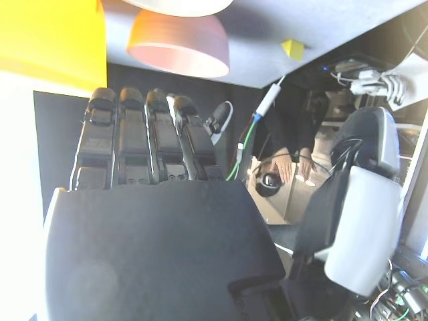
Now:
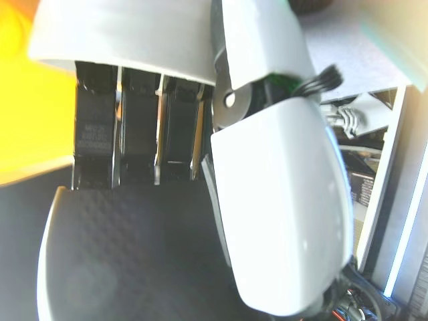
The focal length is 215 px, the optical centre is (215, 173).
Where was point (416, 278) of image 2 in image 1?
out of view
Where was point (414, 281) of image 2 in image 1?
out of view
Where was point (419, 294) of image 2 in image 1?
out of view
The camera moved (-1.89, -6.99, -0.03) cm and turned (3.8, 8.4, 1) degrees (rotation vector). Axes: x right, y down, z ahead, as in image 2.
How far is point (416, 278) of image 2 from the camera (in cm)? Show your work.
In image 1: out of view, so can't triangulate
Depth ≈ 37.3 cm
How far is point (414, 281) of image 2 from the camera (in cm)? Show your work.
In image 1: out of view, so can't triangulate
Depth ≈ 37.4 cm
